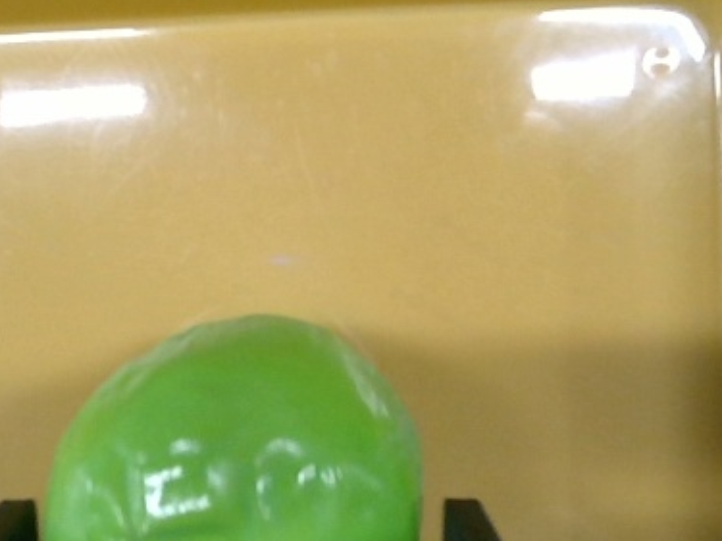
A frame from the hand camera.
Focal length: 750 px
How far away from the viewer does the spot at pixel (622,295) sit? About 190 millimetres
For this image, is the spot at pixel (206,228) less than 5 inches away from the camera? No
